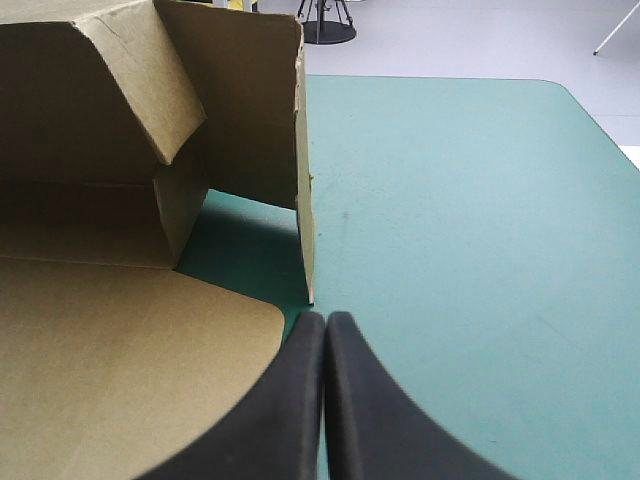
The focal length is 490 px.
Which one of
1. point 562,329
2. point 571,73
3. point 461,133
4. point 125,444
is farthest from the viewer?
point 571,73

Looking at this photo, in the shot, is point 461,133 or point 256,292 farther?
point 461,133

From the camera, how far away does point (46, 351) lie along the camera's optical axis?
32.0 cm

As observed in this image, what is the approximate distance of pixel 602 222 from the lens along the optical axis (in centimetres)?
45.2

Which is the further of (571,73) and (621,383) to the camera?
(571,73)

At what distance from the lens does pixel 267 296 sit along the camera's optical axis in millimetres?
367

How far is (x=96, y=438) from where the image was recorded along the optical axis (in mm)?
275

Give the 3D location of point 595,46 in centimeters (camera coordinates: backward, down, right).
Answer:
(-308.0, -105.1, 170.8)

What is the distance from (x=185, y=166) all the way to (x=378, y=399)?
1.107 ft

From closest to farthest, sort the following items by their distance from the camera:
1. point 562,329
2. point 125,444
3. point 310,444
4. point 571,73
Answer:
point 310,444 → point 125,444 → point 562,329 → point 571,73

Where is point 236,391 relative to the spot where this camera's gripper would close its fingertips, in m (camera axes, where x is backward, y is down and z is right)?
(-0.177, 0.074, -0.051)

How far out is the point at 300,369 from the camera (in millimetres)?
90

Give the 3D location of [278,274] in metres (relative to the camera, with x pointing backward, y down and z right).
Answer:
(-0.385, 0.045, -0.032)

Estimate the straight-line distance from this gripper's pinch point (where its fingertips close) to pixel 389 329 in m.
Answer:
0.233

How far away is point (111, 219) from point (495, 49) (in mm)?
3029

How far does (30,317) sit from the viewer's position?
342 millimetres

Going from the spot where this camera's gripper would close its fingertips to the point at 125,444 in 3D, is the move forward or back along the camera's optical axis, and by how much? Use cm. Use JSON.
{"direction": "forward", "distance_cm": 15.1}

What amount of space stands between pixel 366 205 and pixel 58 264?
10.28 inches

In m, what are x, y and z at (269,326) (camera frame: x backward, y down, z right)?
(-0.343, 0.076, -0.034)

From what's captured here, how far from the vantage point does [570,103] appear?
2.154ft

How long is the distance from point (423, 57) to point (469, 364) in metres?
2.781

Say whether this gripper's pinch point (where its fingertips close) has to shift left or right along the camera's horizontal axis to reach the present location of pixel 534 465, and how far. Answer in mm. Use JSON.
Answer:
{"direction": "right", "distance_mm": 117}

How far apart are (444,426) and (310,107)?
43.3cm

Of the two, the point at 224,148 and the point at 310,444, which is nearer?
the point at 310,444

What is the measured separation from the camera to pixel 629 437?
0.289 m

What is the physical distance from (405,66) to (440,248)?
2.528 metres

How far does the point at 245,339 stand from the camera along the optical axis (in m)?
0.332
